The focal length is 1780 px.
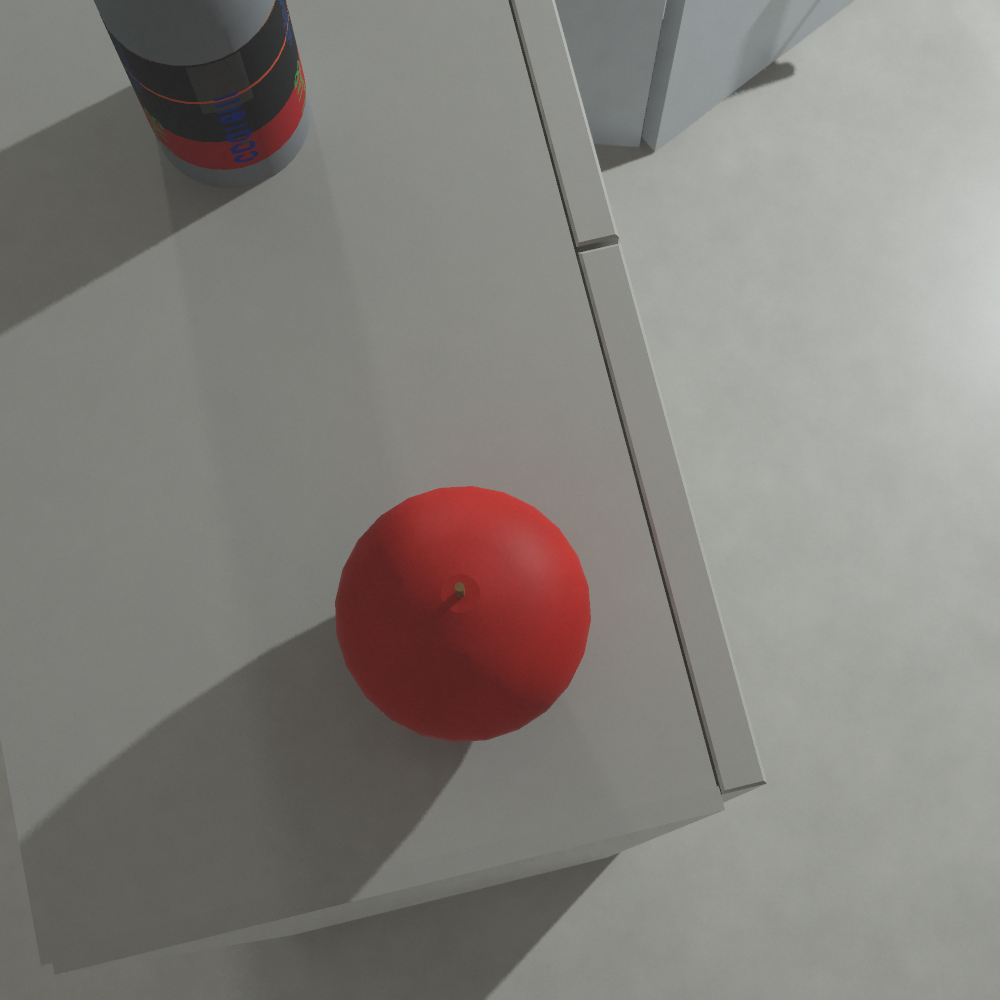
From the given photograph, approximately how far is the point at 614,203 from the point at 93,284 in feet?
2.30

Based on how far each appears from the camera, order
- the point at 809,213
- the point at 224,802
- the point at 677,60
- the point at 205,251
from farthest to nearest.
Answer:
the point at 809,213 → the point at 677,60 → the point at 205,251 → the point at 224,802

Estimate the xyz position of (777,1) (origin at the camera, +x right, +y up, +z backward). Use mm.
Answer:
(177, 318, -1135)

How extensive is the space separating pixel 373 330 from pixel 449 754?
13.5 cm

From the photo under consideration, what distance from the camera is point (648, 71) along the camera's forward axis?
1.12 metres

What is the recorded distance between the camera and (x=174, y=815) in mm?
528

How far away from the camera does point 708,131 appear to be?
4.041 ft

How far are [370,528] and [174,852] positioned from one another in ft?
0.38

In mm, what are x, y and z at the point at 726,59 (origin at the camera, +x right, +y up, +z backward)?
(148, 288, -1163)

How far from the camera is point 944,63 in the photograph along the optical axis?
1.24 metres

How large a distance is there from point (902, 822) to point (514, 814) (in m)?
0.66

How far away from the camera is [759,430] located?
1.19 metres

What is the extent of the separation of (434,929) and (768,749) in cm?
24.1

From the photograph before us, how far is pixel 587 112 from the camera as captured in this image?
1.18 metres

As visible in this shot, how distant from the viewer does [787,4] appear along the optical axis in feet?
3.79

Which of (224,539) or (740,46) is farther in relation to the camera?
(740,46)

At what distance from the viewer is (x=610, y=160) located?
1227 mm

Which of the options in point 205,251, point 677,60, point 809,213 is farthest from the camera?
point 809,213

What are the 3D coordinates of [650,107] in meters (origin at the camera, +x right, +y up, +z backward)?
(0.100, 0.260, -1.177)

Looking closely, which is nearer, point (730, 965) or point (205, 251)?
point (205, 251)

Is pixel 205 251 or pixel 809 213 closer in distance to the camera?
pixel 205 251

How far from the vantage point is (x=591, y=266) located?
565 mm

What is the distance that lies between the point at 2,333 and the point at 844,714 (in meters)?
0.72
